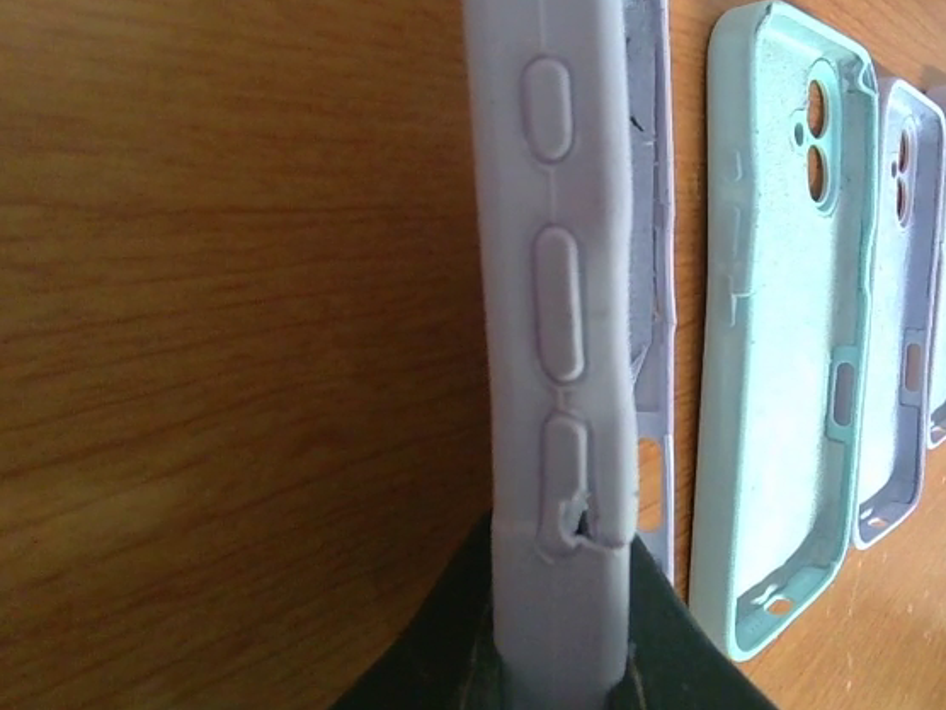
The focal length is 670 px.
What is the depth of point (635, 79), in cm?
11.1
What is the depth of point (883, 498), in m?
0.243
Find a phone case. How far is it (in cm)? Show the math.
Pixel: (792, 235)
Endpoints: (774, 635), (796, 9)
Apparent span = √((796 − 774)² + (635 − 9)²) = 626 px
Physical span ≈ 15.1 cm
Depth = focal length × physical span ÷ apparent span = 670 × 15.1 ÷ 626 = 16.2 cm
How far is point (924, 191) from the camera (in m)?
0.260
